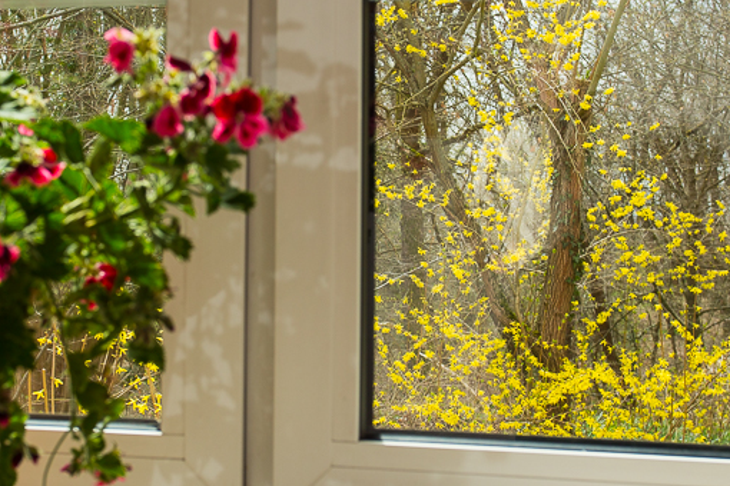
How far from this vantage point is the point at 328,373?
1.12 metres

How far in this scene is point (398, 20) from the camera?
1133mm

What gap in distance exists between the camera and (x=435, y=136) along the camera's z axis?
1.13m

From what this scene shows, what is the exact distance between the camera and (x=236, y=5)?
1.13m

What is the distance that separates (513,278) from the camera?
3.68 feet

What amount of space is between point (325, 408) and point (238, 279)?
5.9 inches

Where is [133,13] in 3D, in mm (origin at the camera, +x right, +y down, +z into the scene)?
(-243, -241, 1192)

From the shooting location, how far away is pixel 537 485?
1.08m

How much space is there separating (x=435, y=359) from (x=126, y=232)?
43cm

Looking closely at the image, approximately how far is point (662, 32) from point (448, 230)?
0.27 metres

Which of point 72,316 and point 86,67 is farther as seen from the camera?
point 86,67

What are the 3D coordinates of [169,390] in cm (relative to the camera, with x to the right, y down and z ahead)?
(-19, 15, 114)

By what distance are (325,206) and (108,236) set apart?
1.14 feet

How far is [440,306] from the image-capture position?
1132 mm

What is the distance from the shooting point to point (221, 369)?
1.13 meters

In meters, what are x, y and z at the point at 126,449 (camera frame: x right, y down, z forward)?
(-0.24, 0.20, 1.14)

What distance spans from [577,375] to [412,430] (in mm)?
166

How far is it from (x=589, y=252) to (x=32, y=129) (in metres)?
0.54

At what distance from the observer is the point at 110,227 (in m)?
0.79

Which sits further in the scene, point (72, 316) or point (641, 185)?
point (641, 185)
